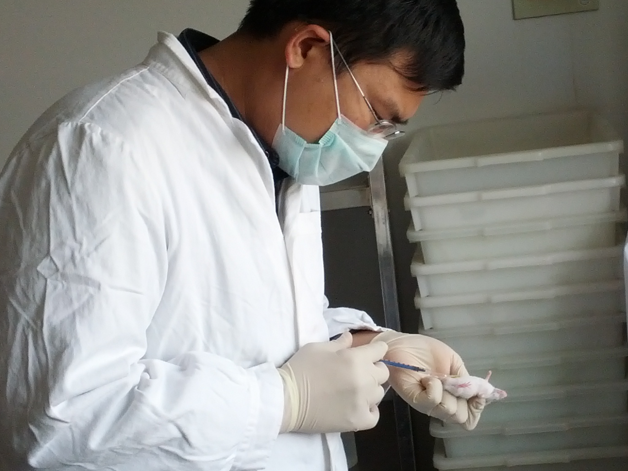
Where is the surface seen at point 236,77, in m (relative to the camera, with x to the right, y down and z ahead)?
(-0.09, -0.19, 1.18)

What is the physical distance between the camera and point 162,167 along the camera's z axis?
1.06m

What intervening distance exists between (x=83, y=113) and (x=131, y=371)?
0.91 ft

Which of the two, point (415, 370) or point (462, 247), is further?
point (462, 247)

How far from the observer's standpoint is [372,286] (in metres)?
2.12

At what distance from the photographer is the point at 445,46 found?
44.1 inches

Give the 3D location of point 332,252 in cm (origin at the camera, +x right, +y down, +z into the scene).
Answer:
(4, 4, 212)

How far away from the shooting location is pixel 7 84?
2.10 m

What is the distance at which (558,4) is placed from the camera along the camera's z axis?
6.40 ft

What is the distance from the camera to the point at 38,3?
6.79 ft

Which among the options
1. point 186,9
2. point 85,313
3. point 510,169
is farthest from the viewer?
point 186,9

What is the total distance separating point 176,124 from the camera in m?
1.10

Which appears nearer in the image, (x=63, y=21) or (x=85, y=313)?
(x=85, y=313)

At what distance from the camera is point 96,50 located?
2.07 meters

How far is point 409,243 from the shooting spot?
2.10 meters

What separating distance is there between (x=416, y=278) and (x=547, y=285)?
24 centimetres

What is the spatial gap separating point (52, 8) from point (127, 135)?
3.74 feet

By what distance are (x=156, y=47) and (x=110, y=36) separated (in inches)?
36.3

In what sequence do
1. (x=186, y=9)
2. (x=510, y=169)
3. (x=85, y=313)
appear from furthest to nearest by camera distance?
1. (x=186, y=9)
2. (x=510, y=169)
3. (x=85, y=313)

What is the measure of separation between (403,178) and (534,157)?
0.33 metres

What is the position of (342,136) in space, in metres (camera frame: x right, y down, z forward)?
(0.03, -0.12, 1.16)

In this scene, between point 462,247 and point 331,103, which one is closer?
point 331,103

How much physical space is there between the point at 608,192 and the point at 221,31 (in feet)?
2.85
